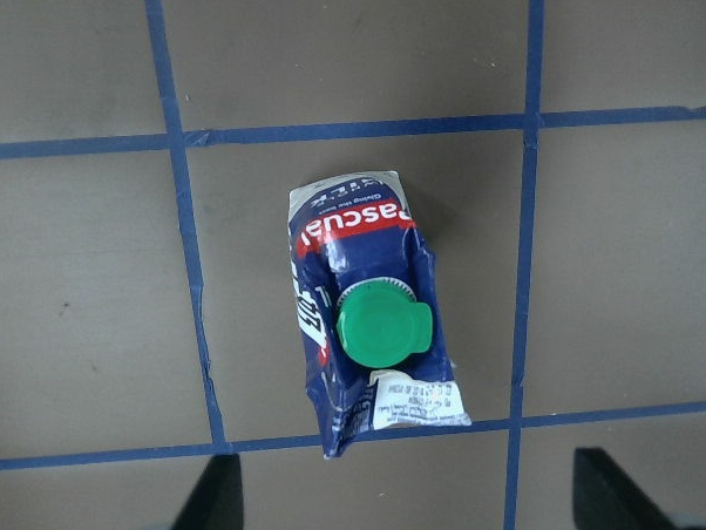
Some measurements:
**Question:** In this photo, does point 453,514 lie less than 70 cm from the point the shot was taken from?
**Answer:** yes

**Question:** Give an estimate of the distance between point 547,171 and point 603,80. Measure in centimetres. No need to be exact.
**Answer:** Looks like 7 cm.

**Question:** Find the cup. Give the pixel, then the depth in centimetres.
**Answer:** I don't see any cup in this image.

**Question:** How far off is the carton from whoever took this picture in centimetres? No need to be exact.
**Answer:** Around 20 cm.

